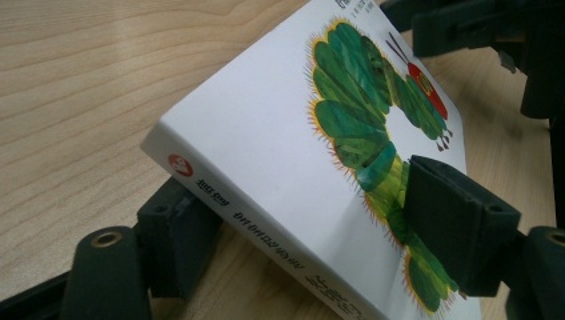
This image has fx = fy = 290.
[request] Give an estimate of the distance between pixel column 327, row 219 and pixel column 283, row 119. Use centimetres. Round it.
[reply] 3
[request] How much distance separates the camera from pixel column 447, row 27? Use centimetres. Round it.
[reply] 16
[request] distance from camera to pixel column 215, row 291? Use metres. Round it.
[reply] 0.09
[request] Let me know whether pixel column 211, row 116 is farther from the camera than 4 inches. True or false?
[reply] false
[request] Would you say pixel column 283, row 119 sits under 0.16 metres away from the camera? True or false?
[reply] true
